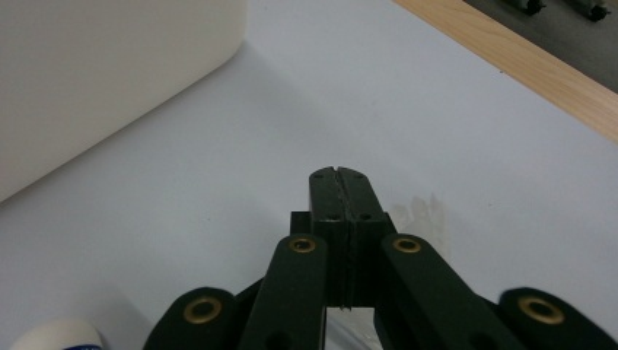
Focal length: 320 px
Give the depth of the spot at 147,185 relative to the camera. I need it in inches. 5.8 inches.
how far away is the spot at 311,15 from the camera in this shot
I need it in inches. 8.8 inches.
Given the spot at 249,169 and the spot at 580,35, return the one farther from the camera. The spot at 580,35.
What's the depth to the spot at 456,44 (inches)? 9.1 inches.
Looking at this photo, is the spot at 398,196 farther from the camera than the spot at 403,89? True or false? False.
